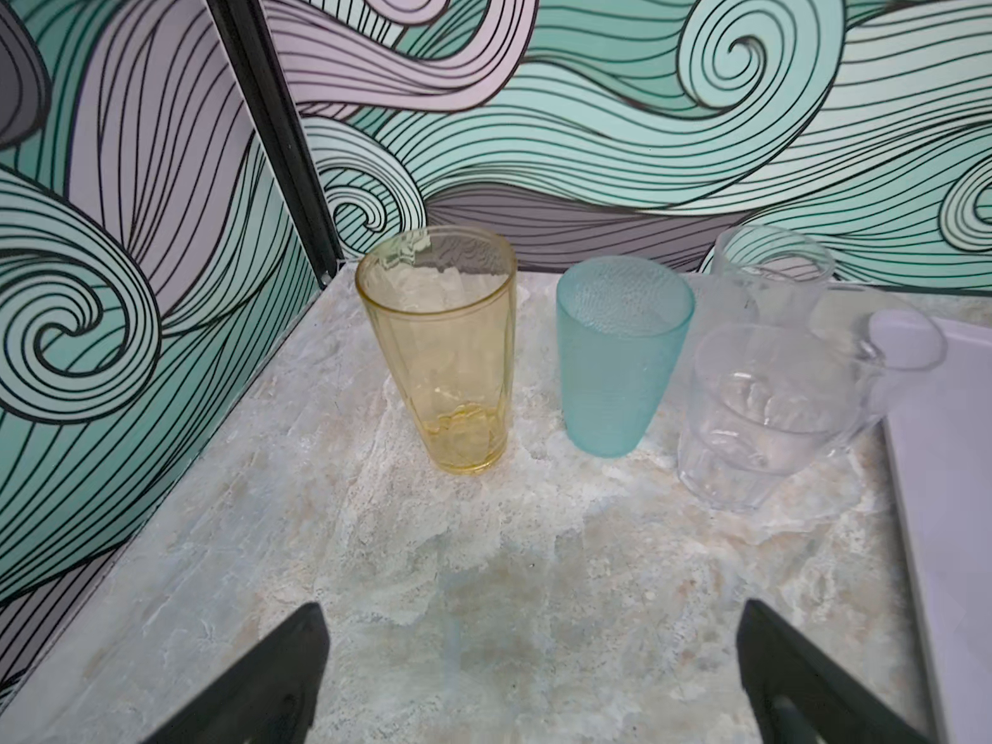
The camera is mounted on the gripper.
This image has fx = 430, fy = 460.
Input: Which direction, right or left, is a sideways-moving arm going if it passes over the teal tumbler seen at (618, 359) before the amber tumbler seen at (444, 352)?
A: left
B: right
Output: A
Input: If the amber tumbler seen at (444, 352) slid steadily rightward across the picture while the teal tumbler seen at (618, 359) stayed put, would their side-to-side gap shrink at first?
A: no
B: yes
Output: B
